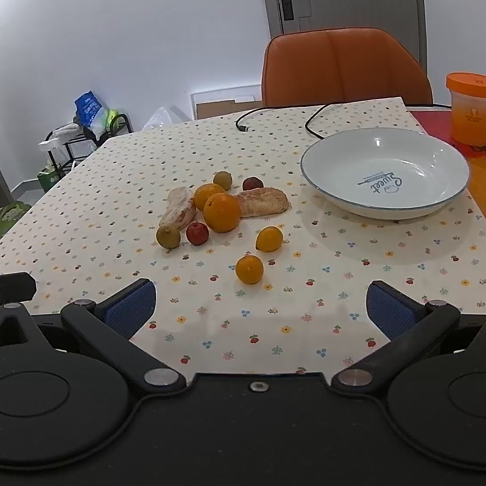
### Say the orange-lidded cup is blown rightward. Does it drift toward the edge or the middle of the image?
The edge

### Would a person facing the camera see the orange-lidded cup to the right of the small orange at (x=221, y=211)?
No

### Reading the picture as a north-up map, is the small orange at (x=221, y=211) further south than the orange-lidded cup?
Yes

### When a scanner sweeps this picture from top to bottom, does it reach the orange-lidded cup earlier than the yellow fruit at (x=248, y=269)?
Yes

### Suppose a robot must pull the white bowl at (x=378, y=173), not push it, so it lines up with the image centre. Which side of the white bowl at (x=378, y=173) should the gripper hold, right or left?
Left

